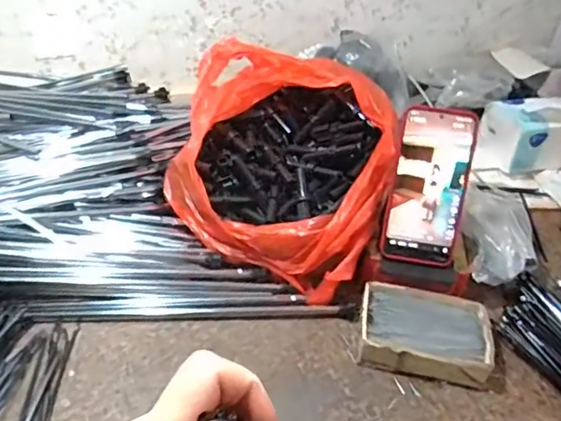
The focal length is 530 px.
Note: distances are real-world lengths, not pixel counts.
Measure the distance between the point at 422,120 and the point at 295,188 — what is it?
15.8 cm

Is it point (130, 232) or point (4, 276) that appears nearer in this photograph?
point (4, 276)

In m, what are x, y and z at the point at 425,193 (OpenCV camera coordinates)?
(0.154, -0.018, 0.571)

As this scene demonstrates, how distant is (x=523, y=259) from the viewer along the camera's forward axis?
0.619 metres

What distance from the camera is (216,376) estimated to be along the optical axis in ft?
0.627

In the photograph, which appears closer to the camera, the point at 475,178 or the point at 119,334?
the point at 119,334

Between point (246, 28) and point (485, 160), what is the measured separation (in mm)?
426

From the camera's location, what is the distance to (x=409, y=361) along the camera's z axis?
525mm

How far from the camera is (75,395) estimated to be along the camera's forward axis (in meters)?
0.492

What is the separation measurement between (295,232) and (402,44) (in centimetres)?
49.5

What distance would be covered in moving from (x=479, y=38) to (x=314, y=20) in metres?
0.295

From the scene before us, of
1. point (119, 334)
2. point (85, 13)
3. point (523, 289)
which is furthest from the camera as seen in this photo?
point (85, 13)

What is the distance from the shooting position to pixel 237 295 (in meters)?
0.589

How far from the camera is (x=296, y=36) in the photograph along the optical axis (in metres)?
0.866

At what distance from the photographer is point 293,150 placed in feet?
2.215

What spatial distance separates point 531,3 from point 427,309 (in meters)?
0.619

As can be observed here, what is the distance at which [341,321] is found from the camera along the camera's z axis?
582 millimetres

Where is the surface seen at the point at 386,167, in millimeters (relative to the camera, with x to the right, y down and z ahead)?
(118, -48, 595)

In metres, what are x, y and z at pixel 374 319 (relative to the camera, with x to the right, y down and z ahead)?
(0.098, 0.114, 0.561)

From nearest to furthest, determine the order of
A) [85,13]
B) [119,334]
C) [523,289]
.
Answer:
1. [119,334]
2. [523,289]
3. [85,13]

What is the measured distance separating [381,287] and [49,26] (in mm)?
601

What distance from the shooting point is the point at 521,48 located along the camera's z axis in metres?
0.942

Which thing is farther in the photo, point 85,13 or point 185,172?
point 85,13
